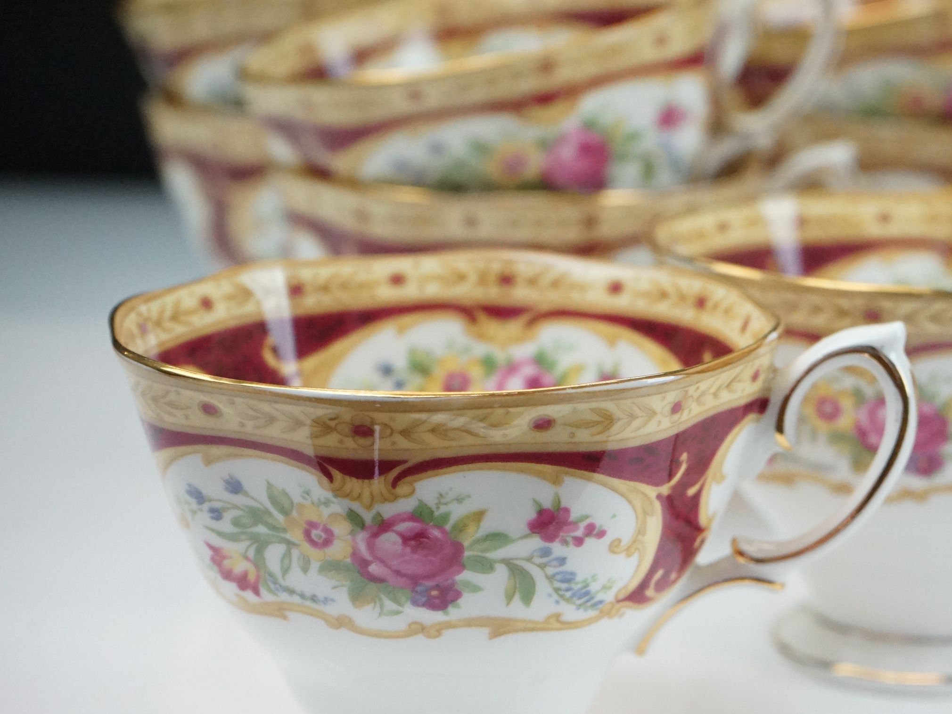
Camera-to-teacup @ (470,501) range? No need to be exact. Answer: 31cm, roughly.
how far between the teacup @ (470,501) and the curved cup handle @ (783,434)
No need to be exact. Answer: About 5cm.
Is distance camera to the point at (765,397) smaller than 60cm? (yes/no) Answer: yes
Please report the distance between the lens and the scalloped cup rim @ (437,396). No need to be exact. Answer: Somewhere near 30cm.
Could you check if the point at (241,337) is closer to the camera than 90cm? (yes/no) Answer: yes
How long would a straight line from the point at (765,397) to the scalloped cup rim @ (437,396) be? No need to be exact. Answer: approx 5cm
